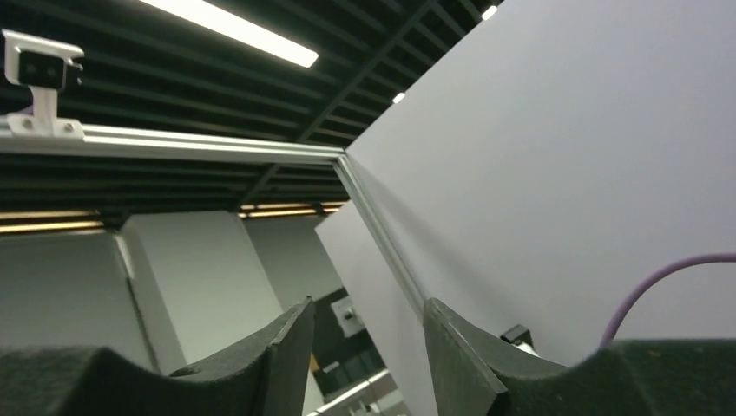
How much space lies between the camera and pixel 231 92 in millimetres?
2266

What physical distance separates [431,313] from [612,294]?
639 mm

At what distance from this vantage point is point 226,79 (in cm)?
221.1

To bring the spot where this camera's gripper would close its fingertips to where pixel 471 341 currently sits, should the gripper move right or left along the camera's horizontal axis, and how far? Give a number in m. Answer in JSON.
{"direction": "right", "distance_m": 0.025}

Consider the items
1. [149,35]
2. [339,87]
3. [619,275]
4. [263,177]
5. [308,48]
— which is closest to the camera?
[619,275]

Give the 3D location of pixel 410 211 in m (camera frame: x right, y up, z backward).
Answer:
(0.079, 0.003, -0.851)

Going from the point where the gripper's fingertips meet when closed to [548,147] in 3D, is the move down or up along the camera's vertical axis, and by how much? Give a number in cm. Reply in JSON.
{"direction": "up", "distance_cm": 14.4}

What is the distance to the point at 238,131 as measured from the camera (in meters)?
2.611

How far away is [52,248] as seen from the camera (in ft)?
8.203

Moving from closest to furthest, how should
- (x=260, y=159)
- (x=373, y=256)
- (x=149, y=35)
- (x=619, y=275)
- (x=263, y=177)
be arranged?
1. (x=619, y=275)
2. (x=260, y=159)
3. (x=373, y=256)
4. (x=149, y=35)
5. (x=263, y=177)

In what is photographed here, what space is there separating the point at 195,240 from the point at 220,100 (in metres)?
1.207

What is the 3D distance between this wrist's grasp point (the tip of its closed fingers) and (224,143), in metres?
0.606

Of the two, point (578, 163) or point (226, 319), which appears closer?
point (578, 163)

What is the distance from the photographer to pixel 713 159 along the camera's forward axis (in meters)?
0.542

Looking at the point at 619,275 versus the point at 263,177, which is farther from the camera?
the point at 263,177

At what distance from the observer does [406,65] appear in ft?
9.532

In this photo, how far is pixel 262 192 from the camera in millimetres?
3469

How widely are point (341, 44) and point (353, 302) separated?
72.92 inches

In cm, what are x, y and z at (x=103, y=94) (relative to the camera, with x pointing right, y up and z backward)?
(-139.8, 61.1, -191.7)

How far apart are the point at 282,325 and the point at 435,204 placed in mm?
728

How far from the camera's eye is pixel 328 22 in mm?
2152

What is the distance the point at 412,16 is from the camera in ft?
7.742

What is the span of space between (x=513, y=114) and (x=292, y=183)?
307.5 cm

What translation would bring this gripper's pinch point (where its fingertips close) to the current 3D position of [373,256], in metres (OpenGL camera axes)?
(-0.003, -0.104, -0.982)

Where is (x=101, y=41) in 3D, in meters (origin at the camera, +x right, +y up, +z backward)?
(-1.235, 0.779, -1.681)

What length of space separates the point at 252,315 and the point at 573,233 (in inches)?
106.34

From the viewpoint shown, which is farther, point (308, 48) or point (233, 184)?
point (233, 184)
